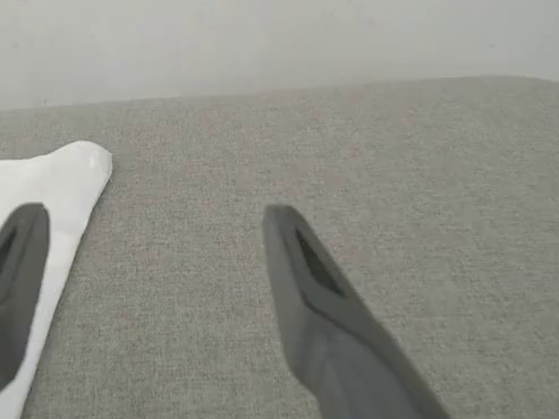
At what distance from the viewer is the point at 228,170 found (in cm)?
31.5

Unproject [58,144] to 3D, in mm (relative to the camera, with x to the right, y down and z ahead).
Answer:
(-139, -40, 334)

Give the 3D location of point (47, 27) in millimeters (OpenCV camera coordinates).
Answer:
(-219, -173, 489)

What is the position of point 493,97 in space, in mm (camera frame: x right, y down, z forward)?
(140, -76, 403)

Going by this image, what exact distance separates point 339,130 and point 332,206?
7.6 centimetres

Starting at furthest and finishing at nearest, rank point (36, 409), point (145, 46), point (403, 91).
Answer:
point (145, 46), point (403, 91), point (36, 409)

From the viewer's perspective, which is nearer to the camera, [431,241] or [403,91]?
[431,241]

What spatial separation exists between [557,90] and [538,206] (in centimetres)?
15.1

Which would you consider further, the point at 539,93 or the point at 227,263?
the point at 539,93

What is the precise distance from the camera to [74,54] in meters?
0.515

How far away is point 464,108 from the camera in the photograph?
0.386 metres

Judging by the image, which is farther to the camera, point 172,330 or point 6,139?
point 6,139

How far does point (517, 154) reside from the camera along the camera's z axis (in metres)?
0.345

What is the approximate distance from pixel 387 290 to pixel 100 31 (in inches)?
15.20

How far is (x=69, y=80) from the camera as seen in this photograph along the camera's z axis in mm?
534

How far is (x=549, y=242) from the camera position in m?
0.288

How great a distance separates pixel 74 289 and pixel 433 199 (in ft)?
0.601

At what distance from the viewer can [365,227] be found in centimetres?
28.4

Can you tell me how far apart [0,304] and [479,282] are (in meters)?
0.223

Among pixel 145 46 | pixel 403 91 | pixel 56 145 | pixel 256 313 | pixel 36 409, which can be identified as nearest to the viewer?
pixel 36 409

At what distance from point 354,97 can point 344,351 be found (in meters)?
0.324

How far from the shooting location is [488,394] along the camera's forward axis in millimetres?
221

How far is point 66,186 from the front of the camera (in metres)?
0.284
